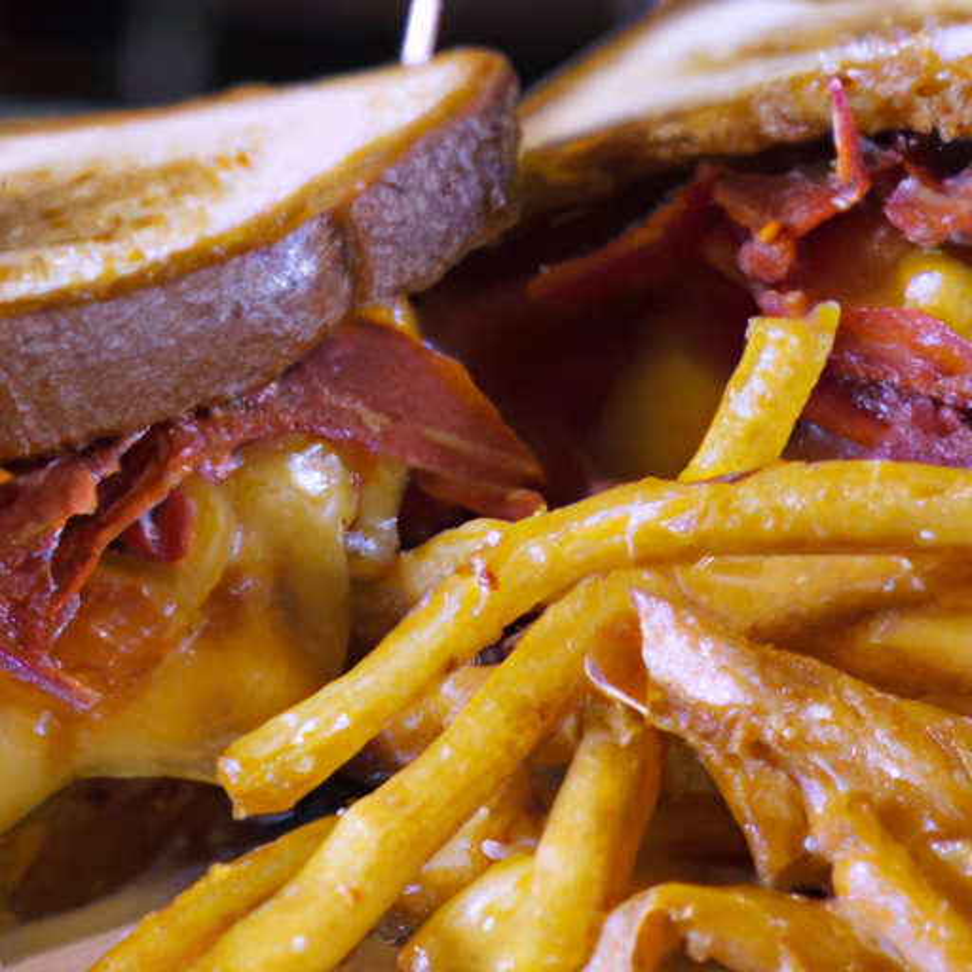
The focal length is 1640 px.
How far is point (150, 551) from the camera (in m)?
0.199
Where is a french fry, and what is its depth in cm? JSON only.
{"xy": [766, 393], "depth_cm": 18.7}
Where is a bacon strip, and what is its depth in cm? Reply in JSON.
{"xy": [792, 200], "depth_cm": 21.5}
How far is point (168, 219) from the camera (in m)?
0.195
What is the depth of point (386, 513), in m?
0.213
